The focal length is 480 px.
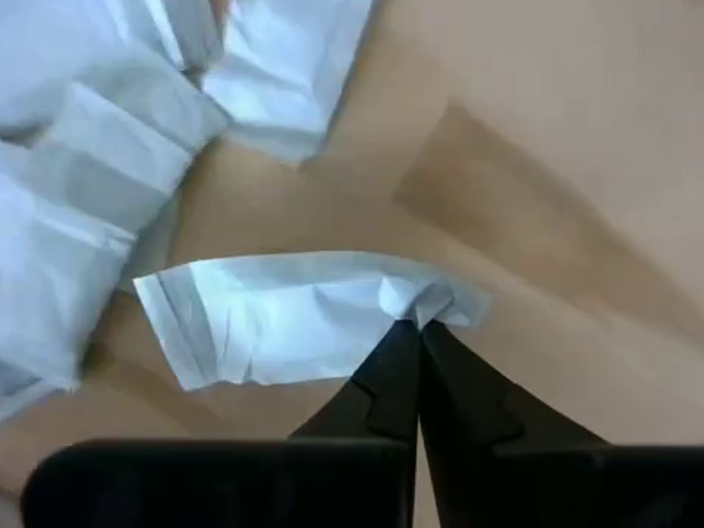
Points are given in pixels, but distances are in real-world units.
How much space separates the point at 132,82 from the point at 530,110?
0.11 m

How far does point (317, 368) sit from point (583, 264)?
80 millimetres

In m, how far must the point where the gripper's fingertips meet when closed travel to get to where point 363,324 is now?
0.03

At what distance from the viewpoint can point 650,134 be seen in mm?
119

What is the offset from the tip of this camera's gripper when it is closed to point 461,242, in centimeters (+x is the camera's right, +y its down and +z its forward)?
(1.4, -2.6, 2.2)

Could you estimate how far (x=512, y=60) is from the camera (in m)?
0.12

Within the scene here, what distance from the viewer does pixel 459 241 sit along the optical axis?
5.12 inches

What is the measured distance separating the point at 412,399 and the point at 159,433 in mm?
113

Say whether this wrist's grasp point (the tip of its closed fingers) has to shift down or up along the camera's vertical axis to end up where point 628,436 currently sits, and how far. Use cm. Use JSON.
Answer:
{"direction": "down", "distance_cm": 3.0}

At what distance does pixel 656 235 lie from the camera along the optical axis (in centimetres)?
12.3

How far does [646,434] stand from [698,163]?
0.08 m

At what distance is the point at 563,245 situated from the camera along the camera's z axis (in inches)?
4.98

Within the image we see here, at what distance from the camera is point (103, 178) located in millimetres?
131

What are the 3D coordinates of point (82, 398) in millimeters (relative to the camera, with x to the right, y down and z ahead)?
(-84, 42, 153)

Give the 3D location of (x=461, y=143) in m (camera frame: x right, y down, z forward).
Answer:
(0.030, -0.032, 0.126)

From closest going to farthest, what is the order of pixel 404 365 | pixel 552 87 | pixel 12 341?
1. pixel 404 365
2. pixel 552 87
3. pixel 12 341

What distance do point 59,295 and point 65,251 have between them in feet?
0.04

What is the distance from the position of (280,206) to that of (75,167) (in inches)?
2.16

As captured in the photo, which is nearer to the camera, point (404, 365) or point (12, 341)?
point (404, 365)

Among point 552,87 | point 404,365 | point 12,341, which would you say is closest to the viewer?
point 404,365

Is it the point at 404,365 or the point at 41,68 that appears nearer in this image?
the point at 404,365

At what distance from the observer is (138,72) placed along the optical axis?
12.9 cm

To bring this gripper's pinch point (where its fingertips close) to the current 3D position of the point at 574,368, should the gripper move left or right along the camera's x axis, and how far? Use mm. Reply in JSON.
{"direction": "right", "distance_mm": 47}

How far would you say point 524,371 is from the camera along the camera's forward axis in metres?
0.13

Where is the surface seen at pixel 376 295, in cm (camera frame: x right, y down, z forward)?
(0.7, 0.8, 12.6)

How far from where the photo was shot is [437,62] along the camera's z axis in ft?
0.41

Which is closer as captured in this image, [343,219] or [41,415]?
[343,219]
